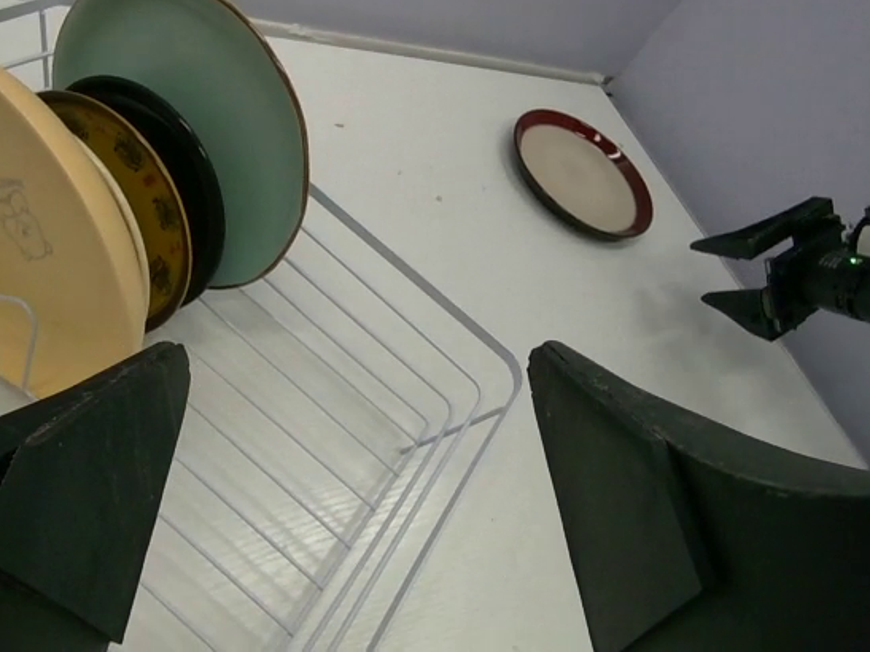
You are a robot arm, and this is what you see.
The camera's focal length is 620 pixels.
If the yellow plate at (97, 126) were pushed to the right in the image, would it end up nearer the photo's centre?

Yes

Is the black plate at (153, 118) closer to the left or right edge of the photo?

Left

